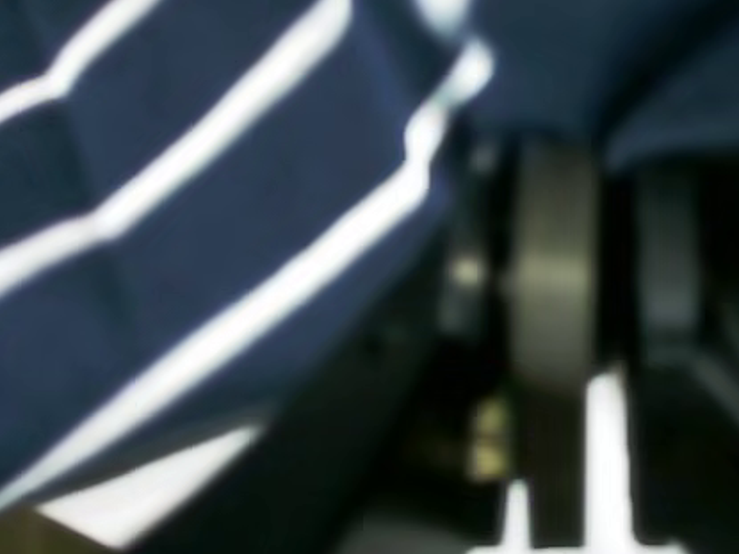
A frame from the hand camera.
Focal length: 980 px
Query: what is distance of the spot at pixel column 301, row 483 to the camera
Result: 0.070 meters
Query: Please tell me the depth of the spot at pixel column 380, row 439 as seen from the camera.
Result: 0.074 meters
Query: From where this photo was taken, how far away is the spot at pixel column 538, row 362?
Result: 0.091 meters
